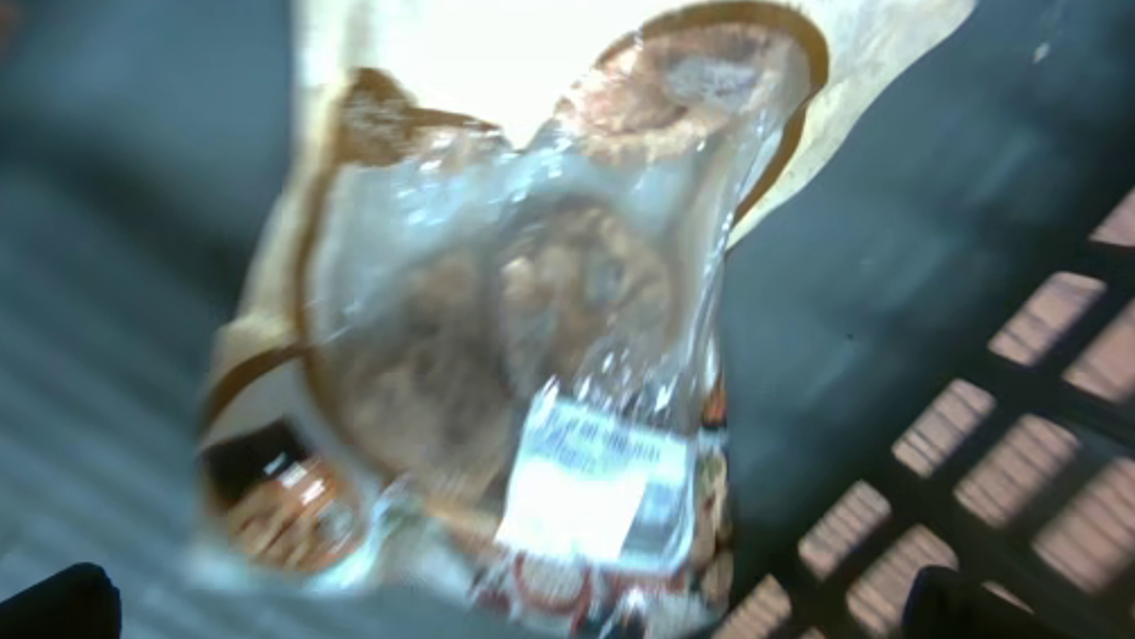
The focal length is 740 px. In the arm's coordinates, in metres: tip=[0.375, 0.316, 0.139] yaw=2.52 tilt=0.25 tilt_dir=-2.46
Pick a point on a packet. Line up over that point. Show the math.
Packet: at (486, 355)
Spot straight below the gripper: (473, 403)
Gap right in the picture ≈ 0.003 m
Gap up in the picture ≈ 0.012 m
Picture right, in the arm's axes = (cos(yaw), sin(yaw)) = (cos(2.52), sin(2.52)) = (-0.813, 0.582)
Picture up, in the arm's axes = (-sin(yaw), cos(yaw)) = (-0.582, -0.813)
Move = gap right × picture right + gap up × picture up = 0.003 × (-0.813, 0.582) + 0.012 × (-0.582, -0.813) = (-0.009, -0.008) m
New position = tip + move = (0.375, 0.316) + (-0.009, -0.008) = (0.366, 0.308) m
Length of the move = √((-0.009)² + (-0.008)²) = 0.012 m
Lined up before the move (within 0.02 m)? 0.012 < 0.02, so yes
